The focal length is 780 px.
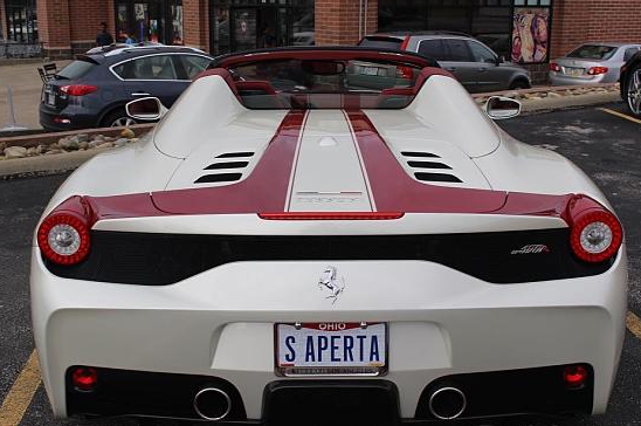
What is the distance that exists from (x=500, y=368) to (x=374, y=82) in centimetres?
787

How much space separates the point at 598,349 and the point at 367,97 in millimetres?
2200

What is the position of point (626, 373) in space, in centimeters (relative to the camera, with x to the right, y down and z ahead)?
(143, 75, 364)

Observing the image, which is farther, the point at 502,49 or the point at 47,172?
the point at 502,49

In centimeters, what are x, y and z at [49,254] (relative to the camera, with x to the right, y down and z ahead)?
(-88, 13, 253)

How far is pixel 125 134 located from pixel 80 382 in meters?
7.48

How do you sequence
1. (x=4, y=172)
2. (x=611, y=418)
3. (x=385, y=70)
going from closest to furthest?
(x=611, y=418), (x=4, y=172), (x=385, y=70)

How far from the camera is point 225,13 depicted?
856 inches

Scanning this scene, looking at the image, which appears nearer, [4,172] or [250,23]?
[4,172]

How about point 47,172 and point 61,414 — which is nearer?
point 61,414

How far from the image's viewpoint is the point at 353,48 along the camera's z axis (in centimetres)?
437

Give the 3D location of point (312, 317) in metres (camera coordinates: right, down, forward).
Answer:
(-0.02, 0.31, 2.33)

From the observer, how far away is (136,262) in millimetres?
2482

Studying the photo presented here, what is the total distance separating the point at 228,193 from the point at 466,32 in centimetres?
1811

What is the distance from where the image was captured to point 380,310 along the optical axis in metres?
2.34

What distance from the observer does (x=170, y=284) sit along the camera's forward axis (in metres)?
2.46

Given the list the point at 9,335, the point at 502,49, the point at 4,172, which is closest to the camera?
the point at 9,335

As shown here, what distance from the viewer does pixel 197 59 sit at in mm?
11686

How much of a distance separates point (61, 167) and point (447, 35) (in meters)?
8.52

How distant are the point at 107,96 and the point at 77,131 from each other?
1.22 m

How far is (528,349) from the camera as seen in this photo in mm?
2449

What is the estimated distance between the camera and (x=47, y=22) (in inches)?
1102

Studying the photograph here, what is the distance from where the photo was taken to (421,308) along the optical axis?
7.71 ft
